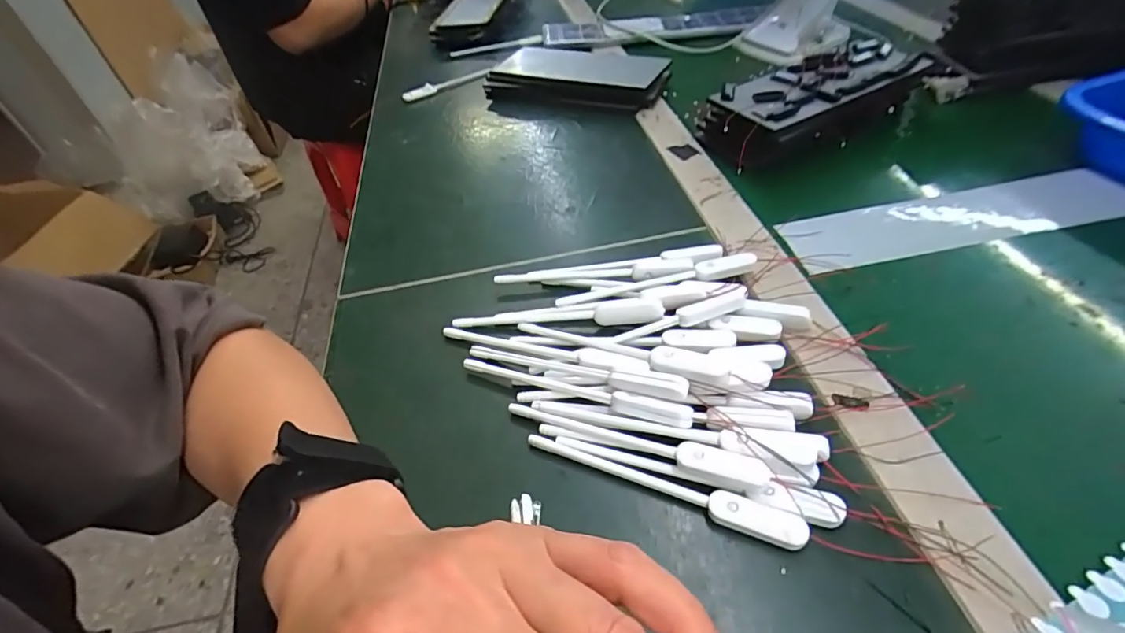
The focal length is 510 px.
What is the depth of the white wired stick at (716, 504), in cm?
26.2
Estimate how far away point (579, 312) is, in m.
0.339
